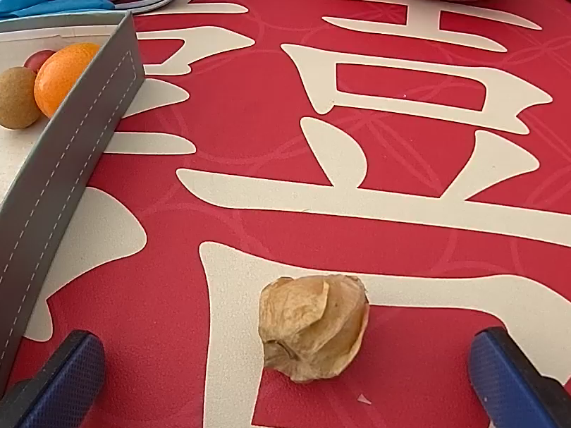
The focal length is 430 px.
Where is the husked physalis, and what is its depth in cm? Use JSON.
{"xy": [312, 329], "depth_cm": 9.3}
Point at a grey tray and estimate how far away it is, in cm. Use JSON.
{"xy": [64, 125], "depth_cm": 12.9}
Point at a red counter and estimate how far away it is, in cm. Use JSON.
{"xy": [438, 167], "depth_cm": 15.3}
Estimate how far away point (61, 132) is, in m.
0.13
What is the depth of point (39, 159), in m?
0.12
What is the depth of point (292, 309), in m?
0.10
